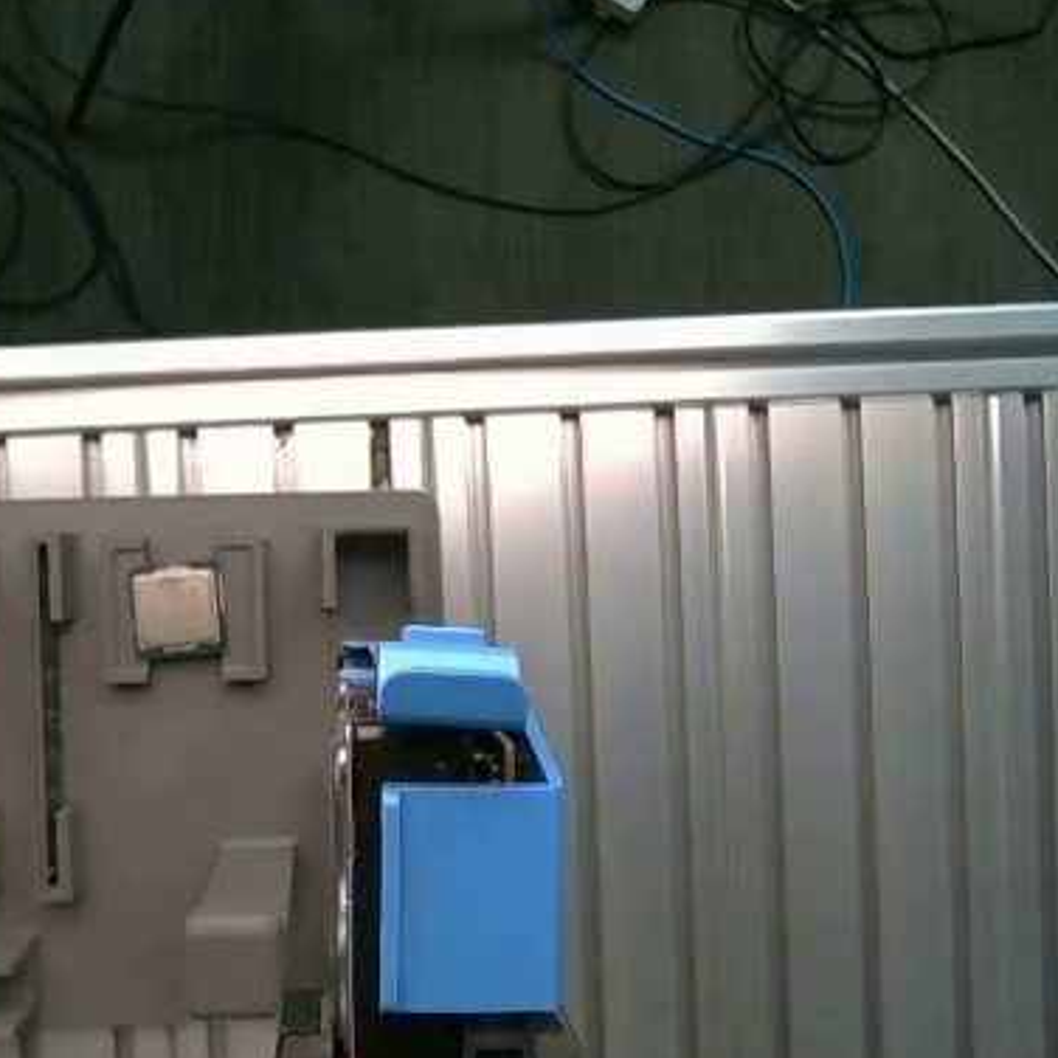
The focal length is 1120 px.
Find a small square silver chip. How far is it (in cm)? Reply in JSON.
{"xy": [173, 612], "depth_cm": 44.6}
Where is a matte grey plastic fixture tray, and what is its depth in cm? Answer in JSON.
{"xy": [173, 797], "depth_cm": 46.0}
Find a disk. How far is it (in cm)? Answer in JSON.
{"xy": [465, 853], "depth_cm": 11.9}
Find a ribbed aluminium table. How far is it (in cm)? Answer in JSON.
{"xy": [873, 769], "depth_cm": 47.4}
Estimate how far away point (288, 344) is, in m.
0.47
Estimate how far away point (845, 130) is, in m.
1.32
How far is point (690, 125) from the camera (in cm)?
131.7
